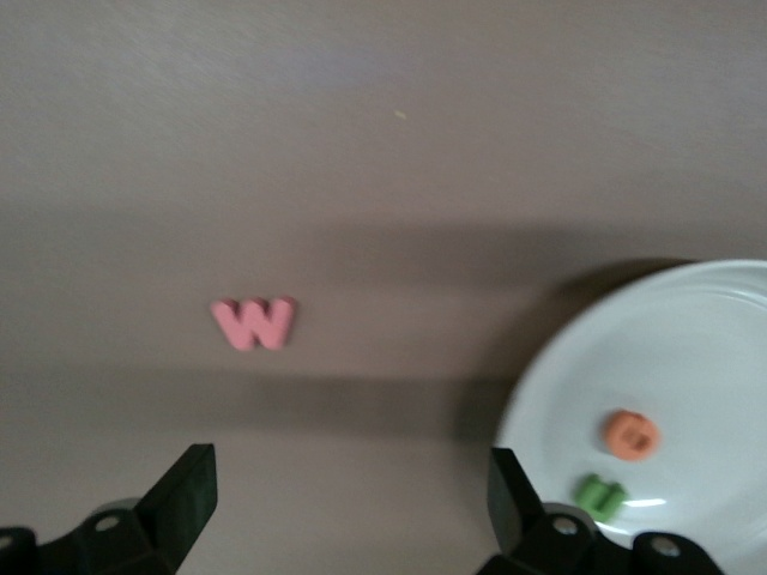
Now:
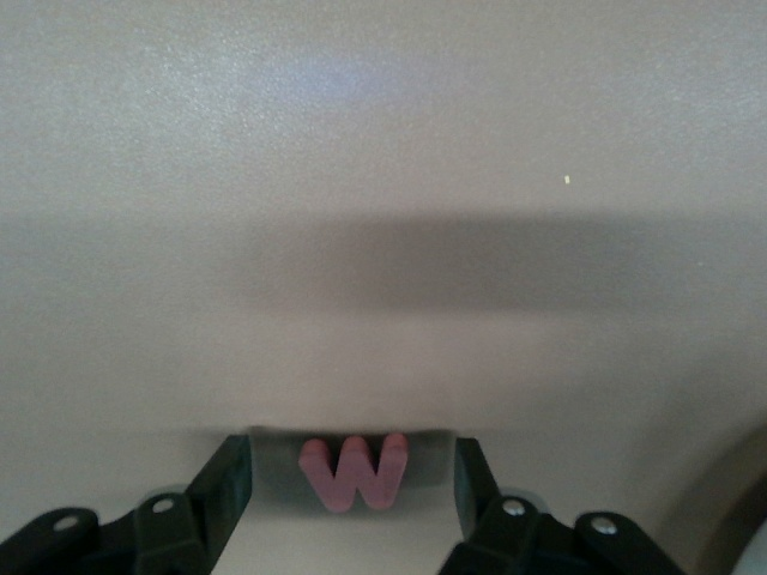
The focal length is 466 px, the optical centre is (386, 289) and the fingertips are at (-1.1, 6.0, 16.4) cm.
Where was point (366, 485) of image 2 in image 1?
[262, 330]
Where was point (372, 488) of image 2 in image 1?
[265, 330]
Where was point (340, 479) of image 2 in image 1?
[243, 323]
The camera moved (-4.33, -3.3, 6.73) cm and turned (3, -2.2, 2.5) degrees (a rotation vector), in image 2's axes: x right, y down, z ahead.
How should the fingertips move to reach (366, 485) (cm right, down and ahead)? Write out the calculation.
Same point in image 1: (262, 330)
Lens distortion: small
Without the rotation = (262, 330) rotated by (-3, 2.2, -2.5) degrees = (283, 359)
Parallax in y = 359 - 485 = -126 px
Pixels from centre = 359 - 289 = 70 px
Depth = (focal length · move down - pixels from centre · move ahead) / parallax = (466 · (-3.3) - 70 · 6.73) / (-126) = (-1537.8 - 471.1) / (-126) = -2008.9 / (-126) = 15.9 cm
Right of the camera = (x - centre x) · depth / focal length = (366 - 386) · 15.9 / 466 = -0.7 cm
Down from the camera = (y - centre y) · depth / focal length = (485 - 289) · 15.9 / 466 = 6.7 cm
Offset = (right, down, depth) - fingertips = (-0.7, 6.7, 15.9) - (-1.1, 6.0, 16.4) = (0.4, 0.7, -0.5) cm
Between the fingers? yes
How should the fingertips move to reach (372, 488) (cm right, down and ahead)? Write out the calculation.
Same point in image 1: (265, 330)
Lens distortion: small
Without the rotation = (265, 330) rotated by (-3, 2.2, -2.5) degrees = (286, 359)
Parallax in y = 359 - 488 = -129 px
Pixels from centre = 359 - 289 = 70 px
Depth = (focal length · move down - pixels from centre · move ahead) / parallax = (466 · (-3.3) - 70 · 6.73) / (-129) = (-1537.8 - 471.1) / (-129) = -2008.9 / (-129) = 15.6 cm
Right of the camera = (x - centre x) · depth / focal length = (372 - 386) · 15.6 / 466 = -0.5 cm
Down from the camera = (y - centre y) · depth / focal length = (488 - 289) · 15.6 / 466 = 6.7 cm
Offset = (right, down, depth) - fingertips = (-0.5, 6.7, 15.6) - (-1.1, 6.0, 16.4) = (0.6, 0.7, -0.8) cm
Between the fingers? yes
